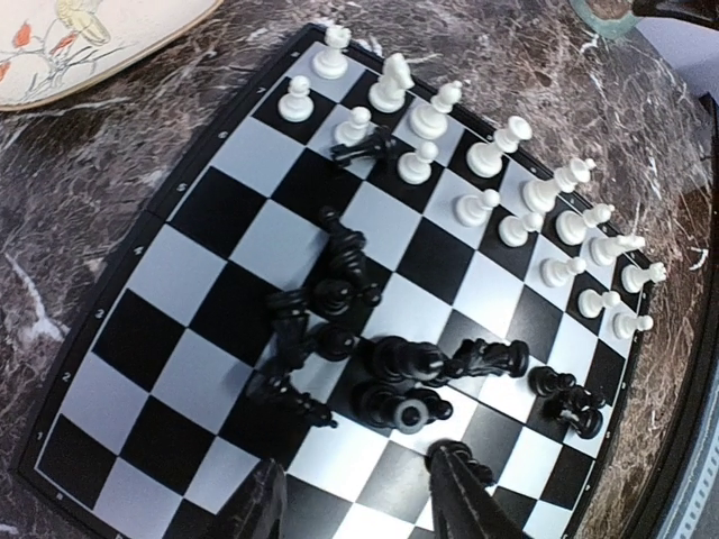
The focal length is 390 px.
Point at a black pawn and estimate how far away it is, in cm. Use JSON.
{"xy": [335, 341], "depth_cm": 14.8}
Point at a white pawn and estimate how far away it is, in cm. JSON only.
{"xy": [483, 156], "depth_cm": 18.2}
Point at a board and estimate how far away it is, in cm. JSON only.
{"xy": [146, 432], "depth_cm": 13.1}
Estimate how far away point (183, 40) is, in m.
0.190
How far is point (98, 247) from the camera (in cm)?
15.7
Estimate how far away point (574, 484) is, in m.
0.166
